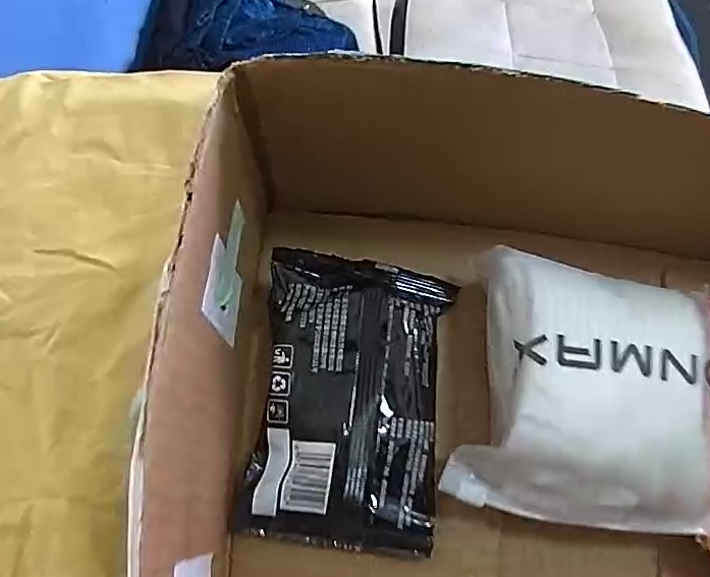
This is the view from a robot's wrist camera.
1. Less than 400 millimeters from the camera: is that where the spot at pixel (104, 25) is? Write 1 for yes and 0 for no.
0
2. Please determine whether the spot at pixel (394, 477) is closer to the camera than the spot at pixel (601, 34). Write 1 for yes and 0 for no.
1
3. Give me the depth of the spot at pixel (698, 79).
751 millimeters
4. Next, the distance between the spot at pixel (394, 477) and the spot at pixel (601, 34).
774 millimeters
